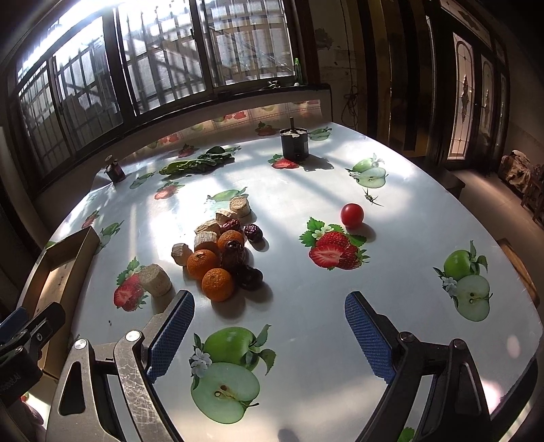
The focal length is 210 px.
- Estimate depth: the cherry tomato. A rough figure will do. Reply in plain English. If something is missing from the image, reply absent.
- Close to 23 centimeters.
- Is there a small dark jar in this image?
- Yes
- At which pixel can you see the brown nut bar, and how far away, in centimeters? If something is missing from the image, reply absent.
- absent
